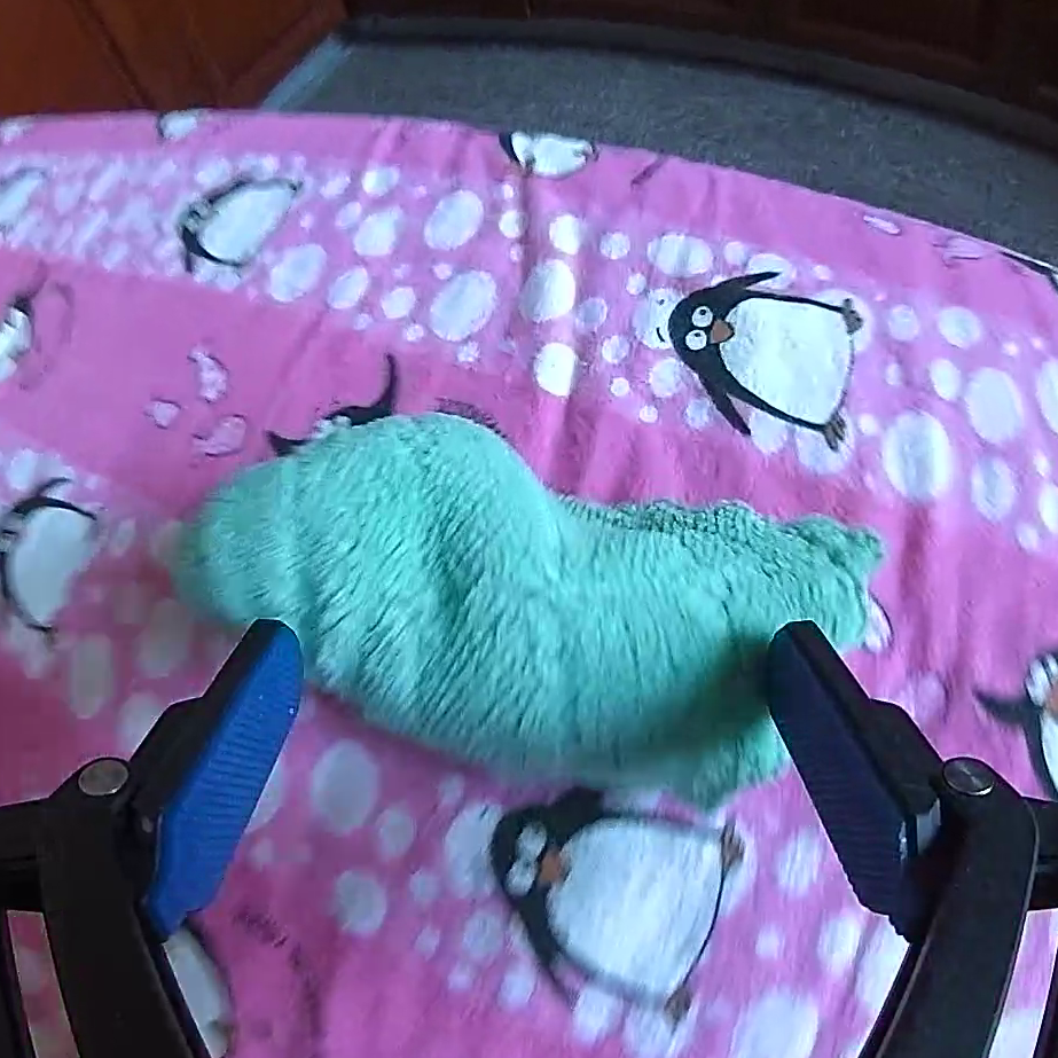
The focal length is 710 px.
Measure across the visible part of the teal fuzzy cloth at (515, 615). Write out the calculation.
Physical size ~ 5.1 cm
Edges: (476, 760), (549, 491)
Size in pixels = sqrt((549 - 476)**2 + (760 - 491)**2) = 279 px
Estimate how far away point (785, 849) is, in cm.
12.1
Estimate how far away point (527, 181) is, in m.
0.22
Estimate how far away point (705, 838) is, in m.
0.13
